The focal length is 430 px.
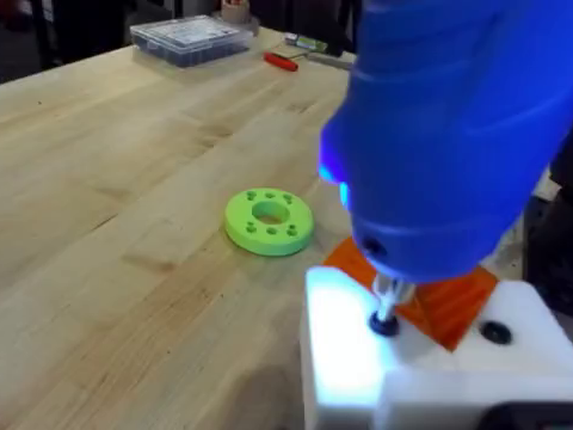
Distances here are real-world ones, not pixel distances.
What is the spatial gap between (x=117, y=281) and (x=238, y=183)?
187 millimetres

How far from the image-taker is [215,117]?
0.619 m

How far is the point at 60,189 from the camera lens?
17.34 inches

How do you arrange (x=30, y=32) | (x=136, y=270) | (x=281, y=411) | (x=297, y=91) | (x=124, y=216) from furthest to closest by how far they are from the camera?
(x=30, y=32) > (x=297, y=91) > (x=124, y=216) > (x=136, y=270) > (x=281, y=411)

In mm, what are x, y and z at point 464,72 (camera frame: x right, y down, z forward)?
(32, -26, 78)

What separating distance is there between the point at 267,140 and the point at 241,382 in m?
0.362

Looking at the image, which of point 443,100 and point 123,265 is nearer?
point 443,100

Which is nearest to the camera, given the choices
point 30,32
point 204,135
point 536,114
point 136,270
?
point 536,114

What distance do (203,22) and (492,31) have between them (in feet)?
2.891

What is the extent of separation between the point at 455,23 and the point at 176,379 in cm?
28.5

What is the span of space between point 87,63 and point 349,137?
0.722 metres

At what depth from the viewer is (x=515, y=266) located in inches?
18.01

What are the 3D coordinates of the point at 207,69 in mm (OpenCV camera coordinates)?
(-138, -252, 758)

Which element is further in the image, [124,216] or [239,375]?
[124,216]

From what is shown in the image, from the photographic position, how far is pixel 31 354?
0.973 ft

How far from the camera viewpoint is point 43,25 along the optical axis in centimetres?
246.1

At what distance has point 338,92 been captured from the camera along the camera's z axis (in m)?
0.774

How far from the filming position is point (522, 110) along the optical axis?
0.079 m

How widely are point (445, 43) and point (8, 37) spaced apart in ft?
11.796

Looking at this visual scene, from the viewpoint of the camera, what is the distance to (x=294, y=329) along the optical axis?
34.7cm

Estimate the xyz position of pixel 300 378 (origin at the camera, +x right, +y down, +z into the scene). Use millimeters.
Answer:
(10, 118, 313)

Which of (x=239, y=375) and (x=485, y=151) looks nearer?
(x=485, y=151)

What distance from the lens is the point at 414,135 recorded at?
8.6 cm
